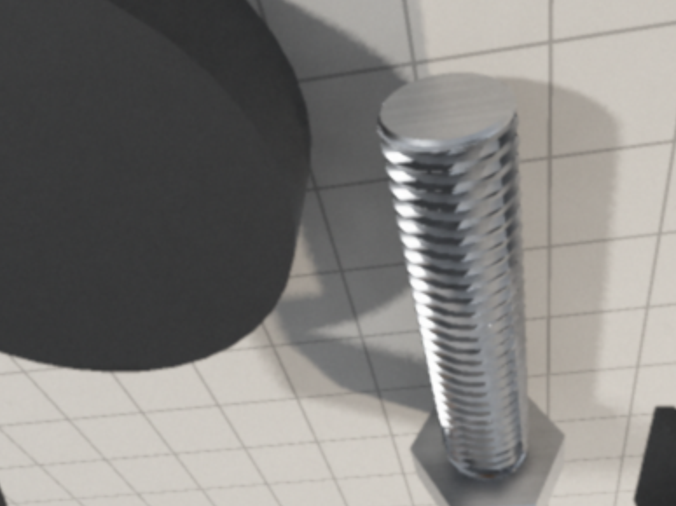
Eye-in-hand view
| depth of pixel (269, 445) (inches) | 5.6 |
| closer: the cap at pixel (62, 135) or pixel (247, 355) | cap at pixel (62, 135) |
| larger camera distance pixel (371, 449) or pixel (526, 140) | pixel (371, 449) |
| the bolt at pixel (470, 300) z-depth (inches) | 3.1 |
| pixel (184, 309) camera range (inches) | 3.3 |
